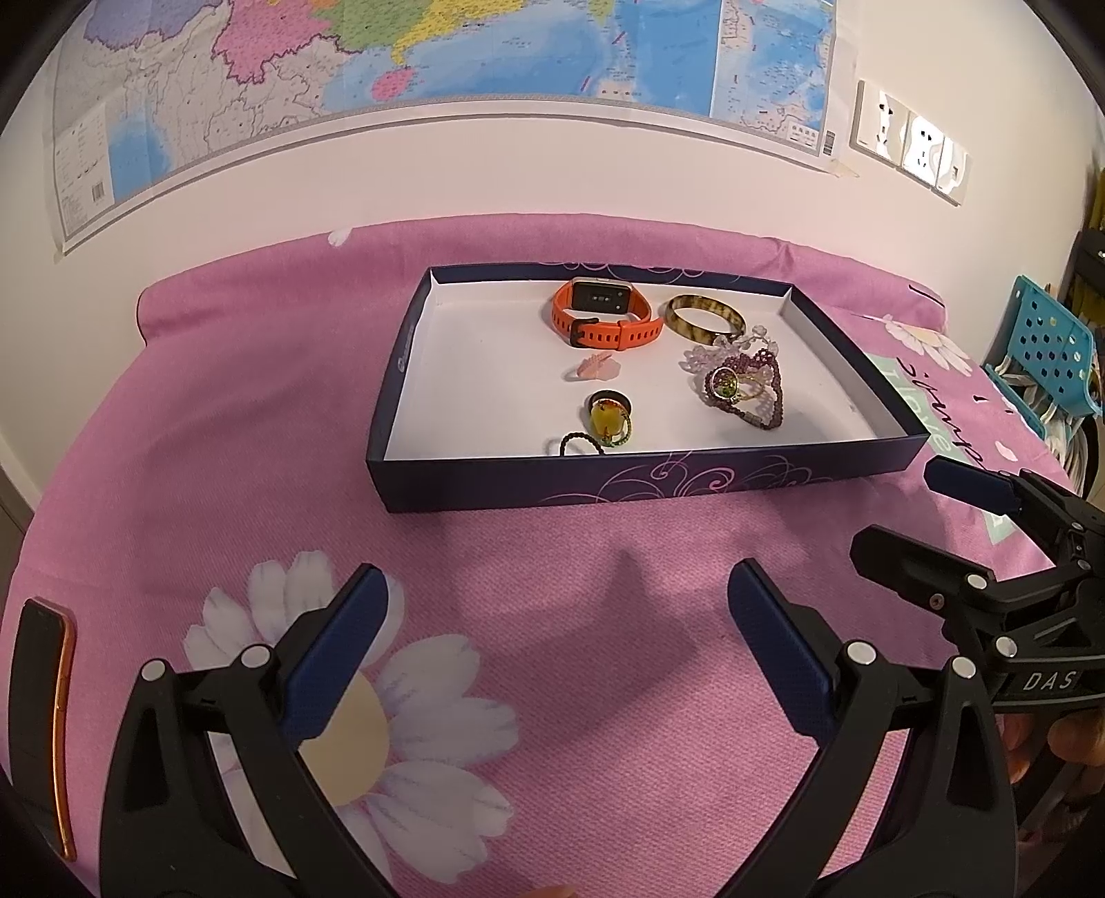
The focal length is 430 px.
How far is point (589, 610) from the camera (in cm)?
14.4
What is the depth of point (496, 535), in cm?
16.5
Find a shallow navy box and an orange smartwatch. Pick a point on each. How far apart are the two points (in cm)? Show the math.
Shallow navy box: at (477, 403), depth ≈ 21.5 cm
Orange smartwatch: at (585, 294), depth ≈ 28.1 cm
Difference across the image ≈ 10.3 cm
Depth difference = 28.1 - 21.5 = 6.6 cm
Distance = √(difference across the image² + depth difference²) = √(10.3² + 6.6²) = 12.2 cm
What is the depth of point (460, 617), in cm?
13.9
